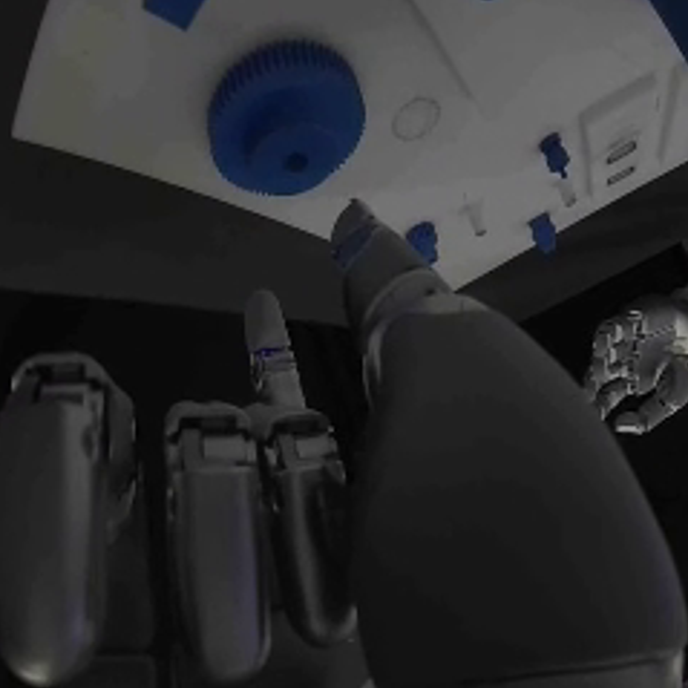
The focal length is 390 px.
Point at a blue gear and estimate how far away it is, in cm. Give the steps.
Position in the image: (289, 113)
Opposite edges: (286, 41), (286, 194)
Span in the image = 194 - 41 = 153 px
Physical span ≈ 4.9 cm
Depth = focal length · physical span / span in the image = 390 · 4.9 / 153 = 12.5 cm
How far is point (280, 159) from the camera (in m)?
0.13
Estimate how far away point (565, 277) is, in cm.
53.9
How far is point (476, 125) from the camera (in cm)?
18.5
